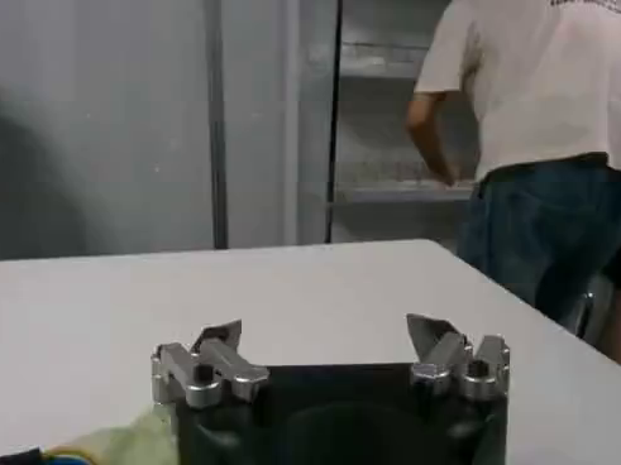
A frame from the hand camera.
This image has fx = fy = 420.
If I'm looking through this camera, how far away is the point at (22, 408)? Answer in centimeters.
around 30.0 cm
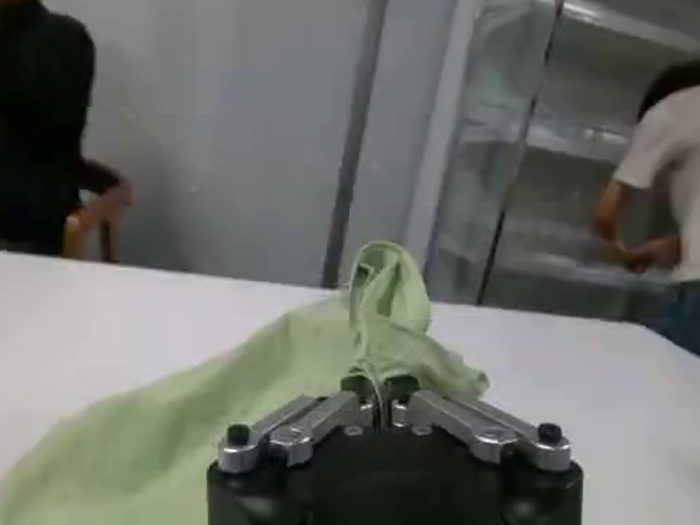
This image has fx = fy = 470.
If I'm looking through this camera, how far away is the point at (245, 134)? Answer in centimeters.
around 178.8 cm
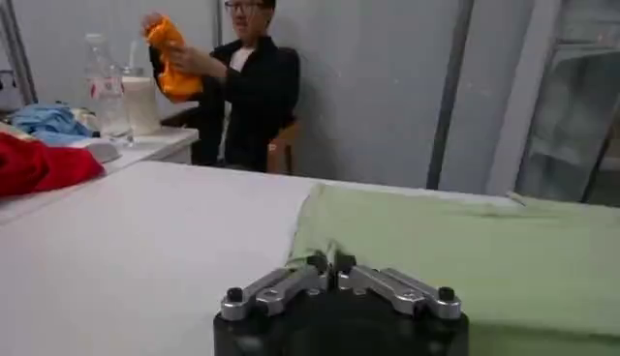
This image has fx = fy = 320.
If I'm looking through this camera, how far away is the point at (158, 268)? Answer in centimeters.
around 32.3 cm
